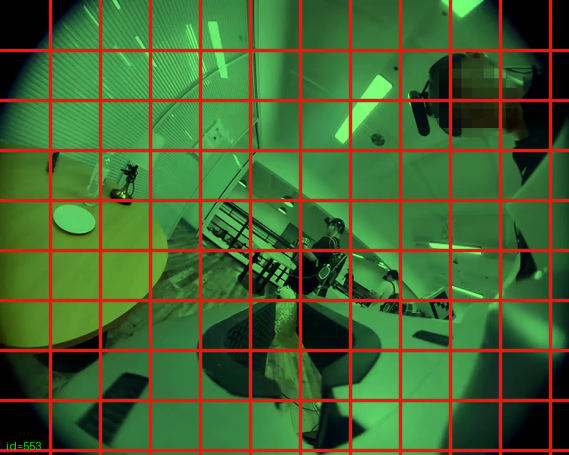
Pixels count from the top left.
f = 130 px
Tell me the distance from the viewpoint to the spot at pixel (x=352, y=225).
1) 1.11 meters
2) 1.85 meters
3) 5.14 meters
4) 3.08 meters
4)
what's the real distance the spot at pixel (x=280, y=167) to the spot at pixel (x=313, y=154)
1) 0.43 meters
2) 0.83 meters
2)
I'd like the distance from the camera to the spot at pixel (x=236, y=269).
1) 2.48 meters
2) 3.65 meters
1)
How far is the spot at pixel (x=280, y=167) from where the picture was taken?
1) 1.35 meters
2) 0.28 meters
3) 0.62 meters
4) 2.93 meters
4)
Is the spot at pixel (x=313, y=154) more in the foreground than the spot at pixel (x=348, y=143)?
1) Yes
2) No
2)
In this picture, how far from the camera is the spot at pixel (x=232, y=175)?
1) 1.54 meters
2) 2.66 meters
2)
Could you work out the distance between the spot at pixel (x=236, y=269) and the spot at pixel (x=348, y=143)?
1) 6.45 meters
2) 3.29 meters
2)
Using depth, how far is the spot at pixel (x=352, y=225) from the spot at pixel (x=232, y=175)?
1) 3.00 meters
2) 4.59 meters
1)
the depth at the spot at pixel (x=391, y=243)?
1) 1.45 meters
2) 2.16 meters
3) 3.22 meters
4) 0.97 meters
3)
